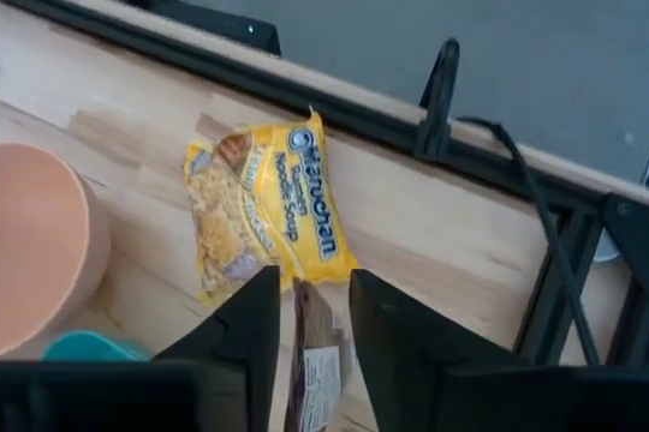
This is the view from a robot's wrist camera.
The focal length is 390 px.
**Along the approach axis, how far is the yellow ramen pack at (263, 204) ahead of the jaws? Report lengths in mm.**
Approximately 167 millimeters

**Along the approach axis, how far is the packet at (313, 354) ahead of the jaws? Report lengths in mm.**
Approximately 64 millimeters

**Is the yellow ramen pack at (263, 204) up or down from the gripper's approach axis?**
Down

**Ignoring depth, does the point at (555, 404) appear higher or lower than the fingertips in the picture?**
Lower

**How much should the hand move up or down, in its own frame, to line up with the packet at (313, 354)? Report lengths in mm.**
78 millimeters down

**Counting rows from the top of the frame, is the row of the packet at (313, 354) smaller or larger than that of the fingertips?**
Larger

